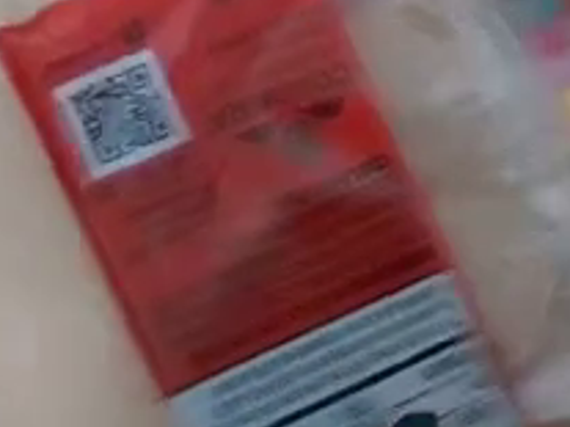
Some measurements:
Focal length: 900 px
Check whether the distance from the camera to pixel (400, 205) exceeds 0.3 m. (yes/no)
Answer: no
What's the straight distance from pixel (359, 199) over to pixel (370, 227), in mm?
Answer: 4 mm
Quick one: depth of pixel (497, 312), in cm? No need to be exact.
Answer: 11 cm
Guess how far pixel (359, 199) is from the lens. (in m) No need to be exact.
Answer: 0.11 m
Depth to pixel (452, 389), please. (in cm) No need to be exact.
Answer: 11 cm
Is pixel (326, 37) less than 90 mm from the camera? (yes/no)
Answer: no
